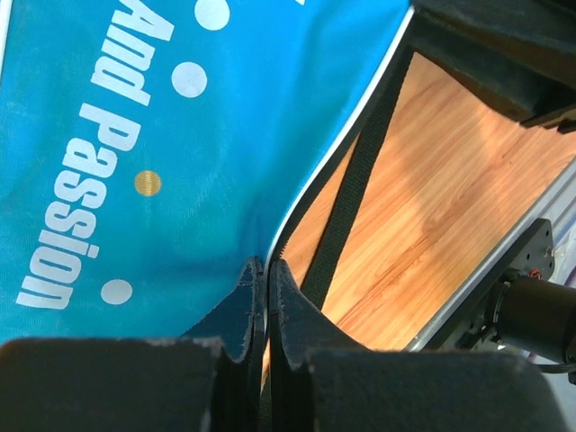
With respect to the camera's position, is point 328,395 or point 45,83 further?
point 45,83

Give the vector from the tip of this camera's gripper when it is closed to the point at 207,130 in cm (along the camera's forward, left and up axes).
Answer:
(1.5, 2.6, 5.5)

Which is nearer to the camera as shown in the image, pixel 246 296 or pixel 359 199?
pixel 246 296

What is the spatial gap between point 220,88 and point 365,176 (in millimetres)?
115

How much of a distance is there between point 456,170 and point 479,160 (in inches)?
1.25

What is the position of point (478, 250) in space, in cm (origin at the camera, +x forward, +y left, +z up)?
(34.1, -16.4, -3.0)

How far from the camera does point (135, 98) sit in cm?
14.9

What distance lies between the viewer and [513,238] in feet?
1.228

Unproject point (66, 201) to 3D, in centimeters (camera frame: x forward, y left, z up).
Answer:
(14.2, 8.4, 0.6)

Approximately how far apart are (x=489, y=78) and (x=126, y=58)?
0.537 feet

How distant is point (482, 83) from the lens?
7.53 inches

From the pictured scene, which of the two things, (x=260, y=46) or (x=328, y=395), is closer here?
(x=328, y=395)

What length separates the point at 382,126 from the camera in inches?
9.70

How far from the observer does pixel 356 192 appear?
241 millimetres

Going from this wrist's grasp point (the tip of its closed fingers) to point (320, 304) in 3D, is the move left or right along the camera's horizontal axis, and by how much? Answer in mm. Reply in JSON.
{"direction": "right", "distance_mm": 28}

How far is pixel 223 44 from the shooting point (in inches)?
6.31

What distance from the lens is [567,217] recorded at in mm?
442

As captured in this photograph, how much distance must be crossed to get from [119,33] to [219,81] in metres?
0.041

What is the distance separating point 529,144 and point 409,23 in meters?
0.252

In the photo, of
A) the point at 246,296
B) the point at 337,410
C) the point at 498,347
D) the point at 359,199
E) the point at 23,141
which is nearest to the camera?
the point at 337,410

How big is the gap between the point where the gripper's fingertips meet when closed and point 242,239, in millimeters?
28

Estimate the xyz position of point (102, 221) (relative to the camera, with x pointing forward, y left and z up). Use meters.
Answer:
(0.151, 0.074, -0.002)

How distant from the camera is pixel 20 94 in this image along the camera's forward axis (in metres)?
0.128

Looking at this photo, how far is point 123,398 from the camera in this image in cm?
3.0

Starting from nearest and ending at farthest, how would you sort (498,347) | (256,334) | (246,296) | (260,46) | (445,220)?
(256,334)
(246,296)
(260,46)
(445,220)
(498,347)

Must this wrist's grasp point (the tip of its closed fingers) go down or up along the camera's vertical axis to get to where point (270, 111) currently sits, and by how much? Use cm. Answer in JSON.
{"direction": "up", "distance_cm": 6.5}
